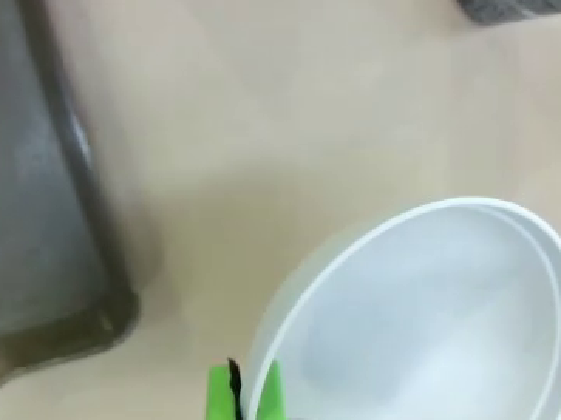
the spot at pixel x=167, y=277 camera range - 316 millimeters
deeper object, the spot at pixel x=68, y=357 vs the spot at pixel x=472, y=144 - the spot at pixel x=472, y=144
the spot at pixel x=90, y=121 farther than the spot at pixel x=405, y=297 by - 128 millimeters
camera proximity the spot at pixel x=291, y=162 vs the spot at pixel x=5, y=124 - the spot at pixel x=5, y=124
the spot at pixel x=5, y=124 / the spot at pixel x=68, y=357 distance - 139 millimeters
